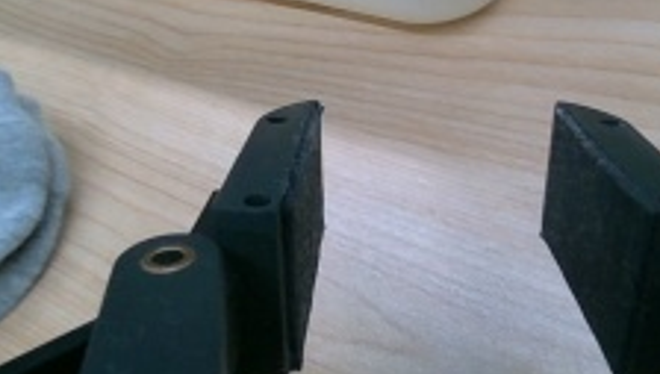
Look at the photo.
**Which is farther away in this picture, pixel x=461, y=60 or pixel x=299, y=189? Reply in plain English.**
When pixel x=461, y=60 and pixel x=299, y=189 are compared by camera distance, the farther is pixel x=461, y=60.

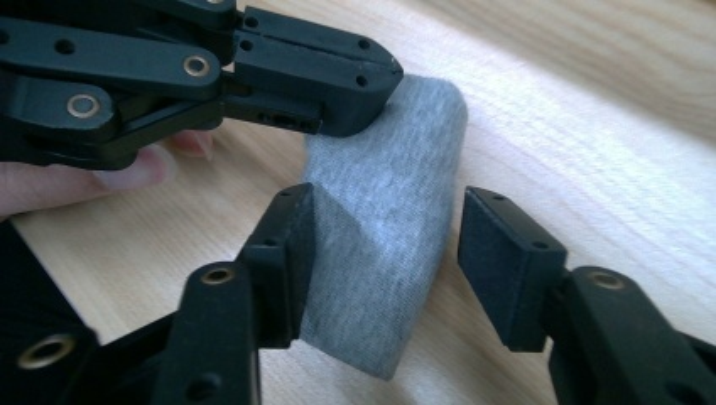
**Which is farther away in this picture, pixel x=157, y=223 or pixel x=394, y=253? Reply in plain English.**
When pixel x=157, y=223 and pixel x=394, y=253 are compared by camera distance, the farther is pixel x=157, y=223.

